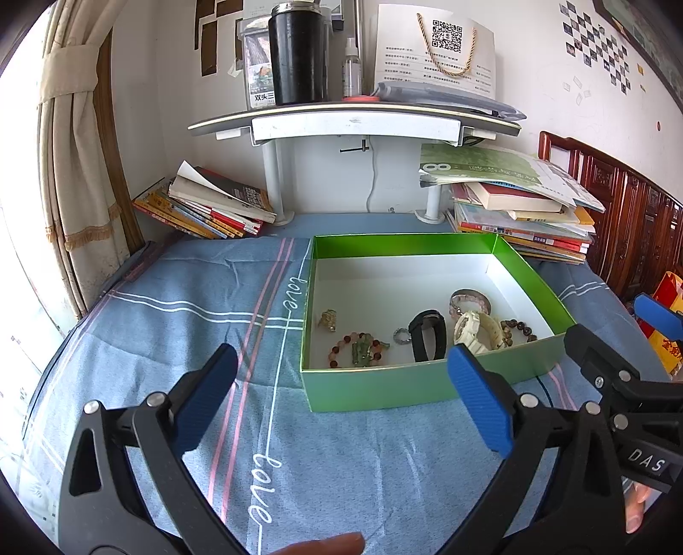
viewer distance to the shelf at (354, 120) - 258 mm
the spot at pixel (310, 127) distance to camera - 264 mm
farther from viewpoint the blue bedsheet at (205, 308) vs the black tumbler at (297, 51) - the blue bedsheet
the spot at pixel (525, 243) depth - 399 mm
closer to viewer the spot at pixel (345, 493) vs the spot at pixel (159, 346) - the spot at pixel (345, 493)
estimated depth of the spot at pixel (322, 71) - 280 mm
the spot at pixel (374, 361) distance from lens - 259 mm
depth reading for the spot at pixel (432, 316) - 277 mm
